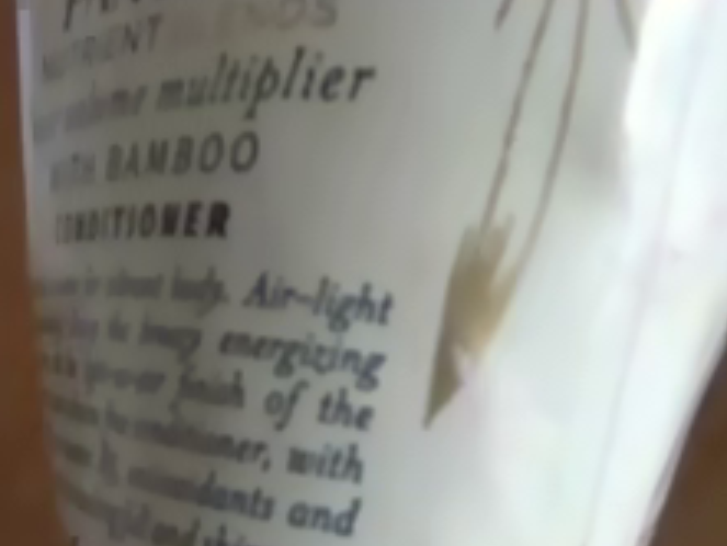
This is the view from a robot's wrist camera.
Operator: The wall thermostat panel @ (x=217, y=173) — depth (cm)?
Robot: not in this picture
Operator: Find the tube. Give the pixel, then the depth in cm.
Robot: (x=340, y=360), 6 cm
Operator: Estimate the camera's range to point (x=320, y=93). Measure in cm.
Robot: 6
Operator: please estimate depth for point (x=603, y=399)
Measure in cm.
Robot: 6
